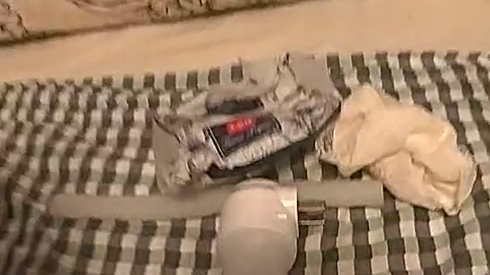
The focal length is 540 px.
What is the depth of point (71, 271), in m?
0.307
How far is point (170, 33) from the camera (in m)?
0.501
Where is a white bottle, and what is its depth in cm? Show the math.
Pixel: (258, 224)
Edges: (222, 272), (287, 274)
Size in the image = sqrt((287 - 222)**2 + (274 - 272)**2) = 65 px
Actual size ~ 3.3 cm
Depth = focal length * actual size / size in the image = 540 * 3.3 / 65 = 27.4 cm
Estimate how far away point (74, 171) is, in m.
0.367
